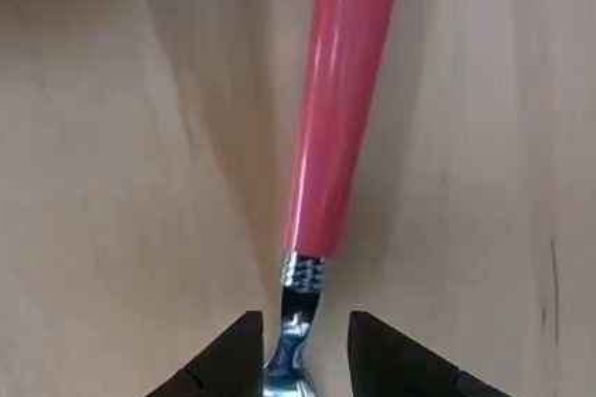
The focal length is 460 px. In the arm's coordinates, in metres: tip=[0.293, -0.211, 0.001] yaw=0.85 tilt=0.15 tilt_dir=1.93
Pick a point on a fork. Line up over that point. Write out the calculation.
Fork: pixel (335, 132)
Spot straight below the gripper: (309, 325)
Error right in the image ≈ 0.005 m
Error up in the image ≈ 0.047 m
Image right, in the arm's axes = (cos(yaw), sin(yaw)) = (cos(0.85), sin(0.85)) = (0.660, 0.751)
Image up, in the arm's axes = (-sin(yaw), cos(yaw)) = (-0.751, 0.660)
Move = error right · image right + error up · image up = 0.005 · (0.660, 0.751) + 0.047 · (-0.751, 0.660) = (-0.032, 0.035) m
New position = tip + move = (0.293, -0.211) + (-0.032, 0.035) = (0.261, -0.176) m
Length of the move = √((-0.032)² + 0.035²) = 0.047 m
Lined up before the move (within 0.02 m)? 0.047 ≥ 0.02, so no
